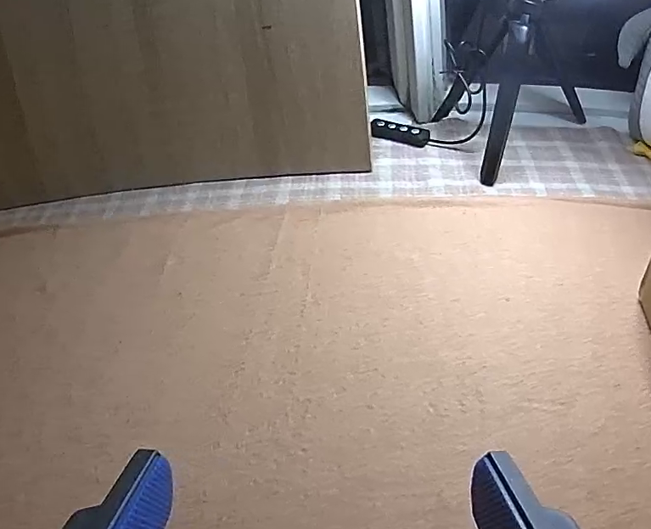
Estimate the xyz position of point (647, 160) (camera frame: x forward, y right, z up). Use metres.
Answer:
(0.479, 0.342, 0.119)

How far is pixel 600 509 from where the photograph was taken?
0.238 m

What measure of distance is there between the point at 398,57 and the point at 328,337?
34.1 centimetres

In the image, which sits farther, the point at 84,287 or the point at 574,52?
the point at 574,52

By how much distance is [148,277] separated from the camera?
0.430 meters

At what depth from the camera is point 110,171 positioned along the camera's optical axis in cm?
53.5

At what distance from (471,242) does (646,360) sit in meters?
0.166

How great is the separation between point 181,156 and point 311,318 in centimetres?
25.1

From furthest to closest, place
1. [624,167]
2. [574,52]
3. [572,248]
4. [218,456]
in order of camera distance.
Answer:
[574,52] > [624,167] > [572,248] > [218,456]

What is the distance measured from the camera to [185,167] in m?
0.525

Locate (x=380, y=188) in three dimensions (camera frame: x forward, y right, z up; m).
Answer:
(0.482, 0.051, 0.070)

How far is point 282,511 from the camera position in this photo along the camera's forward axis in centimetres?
26.8

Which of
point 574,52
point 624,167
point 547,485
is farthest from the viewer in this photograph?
point 574,52

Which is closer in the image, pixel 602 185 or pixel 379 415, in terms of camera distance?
pixel 379 415

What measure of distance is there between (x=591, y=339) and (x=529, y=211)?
5.65 inches

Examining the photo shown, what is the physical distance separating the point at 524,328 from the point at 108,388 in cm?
29.7

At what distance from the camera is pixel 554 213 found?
0.425 meters

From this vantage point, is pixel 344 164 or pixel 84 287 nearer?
pixel 84 287

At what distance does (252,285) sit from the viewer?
405mm

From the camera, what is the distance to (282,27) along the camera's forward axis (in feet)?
1.434

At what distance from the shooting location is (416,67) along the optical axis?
525 millimetres

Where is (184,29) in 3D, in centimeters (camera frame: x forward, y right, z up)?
(44.5, -12.9, 22.3)

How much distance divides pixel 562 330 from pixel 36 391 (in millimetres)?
391
